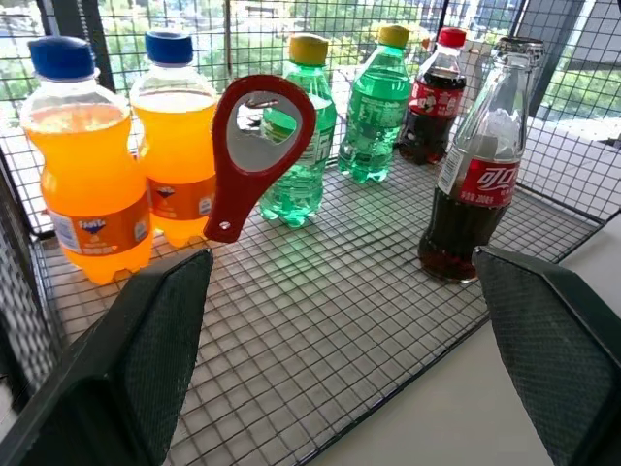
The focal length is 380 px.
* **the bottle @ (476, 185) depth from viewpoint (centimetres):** 27
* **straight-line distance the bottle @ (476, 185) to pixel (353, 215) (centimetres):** 14
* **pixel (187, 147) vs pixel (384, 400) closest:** pixel (384, 400)
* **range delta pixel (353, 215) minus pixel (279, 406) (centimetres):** 18
